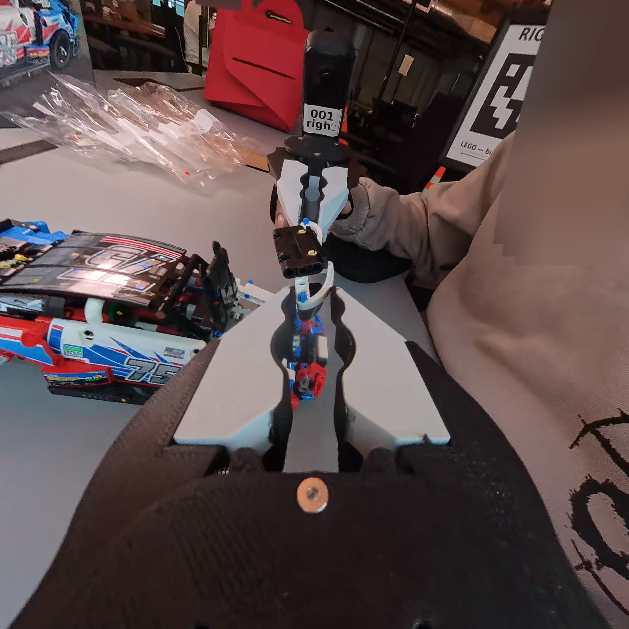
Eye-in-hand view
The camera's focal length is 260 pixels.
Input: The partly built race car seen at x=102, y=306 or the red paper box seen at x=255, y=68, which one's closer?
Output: the partly built race car
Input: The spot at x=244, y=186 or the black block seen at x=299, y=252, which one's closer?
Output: the black block seen at x=299, y=252
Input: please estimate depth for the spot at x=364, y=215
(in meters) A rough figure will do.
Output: 0.37 meters
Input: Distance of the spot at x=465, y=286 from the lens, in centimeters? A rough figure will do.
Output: 32 centimeters
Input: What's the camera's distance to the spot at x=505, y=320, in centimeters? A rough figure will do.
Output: 26 centimeters
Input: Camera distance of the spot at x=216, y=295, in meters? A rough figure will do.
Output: 0.18 meters
